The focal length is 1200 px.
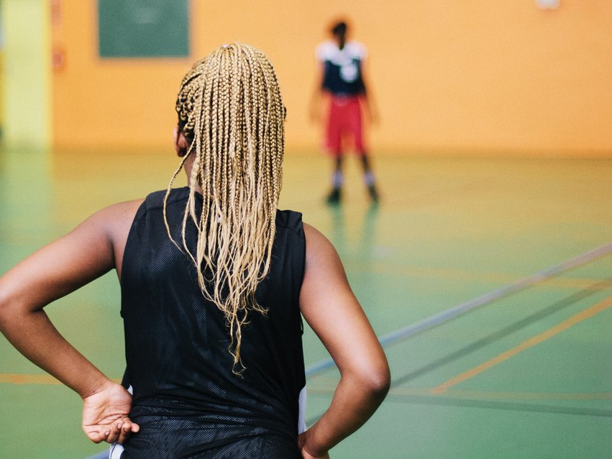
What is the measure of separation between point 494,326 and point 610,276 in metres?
1.72

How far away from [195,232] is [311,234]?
203mm

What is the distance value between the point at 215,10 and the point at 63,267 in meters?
16.7

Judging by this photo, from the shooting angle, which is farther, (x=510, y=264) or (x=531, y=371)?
(x=510, y=264)

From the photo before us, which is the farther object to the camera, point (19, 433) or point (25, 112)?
point (25, 112)

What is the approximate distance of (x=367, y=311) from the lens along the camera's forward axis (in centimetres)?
629

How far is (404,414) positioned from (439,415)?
0.13 m

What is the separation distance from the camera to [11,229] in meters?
9.34

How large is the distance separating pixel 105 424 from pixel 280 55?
16.4 metres

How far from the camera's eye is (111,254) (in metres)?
2.07

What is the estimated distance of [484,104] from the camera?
17517 mm

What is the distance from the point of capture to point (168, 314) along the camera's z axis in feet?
6.82

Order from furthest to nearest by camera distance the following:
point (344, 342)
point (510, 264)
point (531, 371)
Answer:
point (510, 264) → point (531, 371) → point (344, 342)

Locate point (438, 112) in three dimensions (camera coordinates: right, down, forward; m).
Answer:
(1.92, -1.71, 17.71)

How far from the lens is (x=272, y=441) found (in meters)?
2.06

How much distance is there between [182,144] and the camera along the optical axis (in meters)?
2.13

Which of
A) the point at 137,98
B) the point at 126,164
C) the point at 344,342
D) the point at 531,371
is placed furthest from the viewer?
the point at 137,98

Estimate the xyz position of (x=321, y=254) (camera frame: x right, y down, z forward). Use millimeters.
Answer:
(27, 42, 2065)

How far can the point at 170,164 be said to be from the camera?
16243mm

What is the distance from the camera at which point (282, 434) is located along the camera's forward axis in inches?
82.6

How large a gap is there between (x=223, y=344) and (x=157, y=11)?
670 inches

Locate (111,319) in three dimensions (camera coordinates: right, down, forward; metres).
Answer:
(-0.98, 0.46, 6.03)

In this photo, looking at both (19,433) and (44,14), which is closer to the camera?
(19,433)
